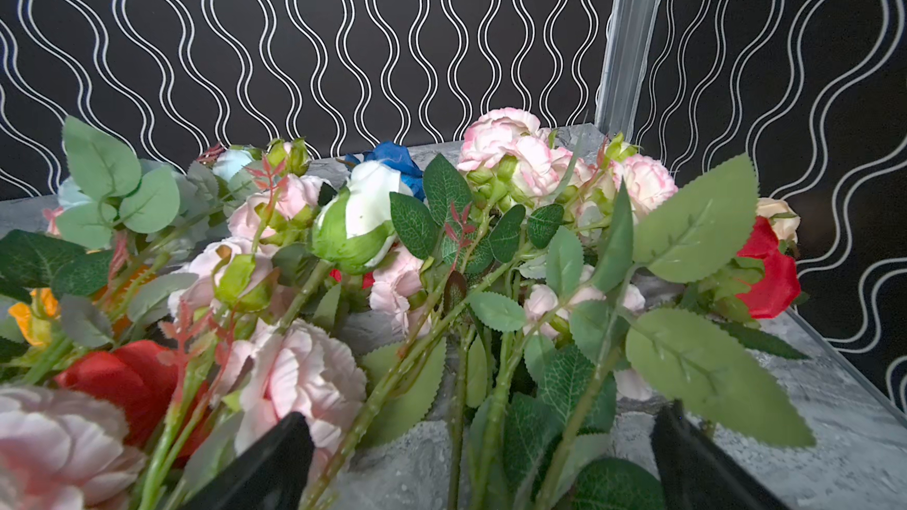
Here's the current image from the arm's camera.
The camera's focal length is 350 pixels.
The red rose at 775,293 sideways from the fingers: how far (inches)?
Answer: 7.0 in right
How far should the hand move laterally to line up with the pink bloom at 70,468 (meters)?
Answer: 0.140 m left
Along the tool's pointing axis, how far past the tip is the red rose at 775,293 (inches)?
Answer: 4.6 in
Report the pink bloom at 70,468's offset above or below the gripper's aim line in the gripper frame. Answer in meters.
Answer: 0.031 m down
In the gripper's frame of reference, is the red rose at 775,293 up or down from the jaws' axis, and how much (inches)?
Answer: 1.5 in down
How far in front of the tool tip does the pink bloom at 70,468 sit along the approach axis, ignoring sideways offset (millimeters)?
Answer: 8 mm
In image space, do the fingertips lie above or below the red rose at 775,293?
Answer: below
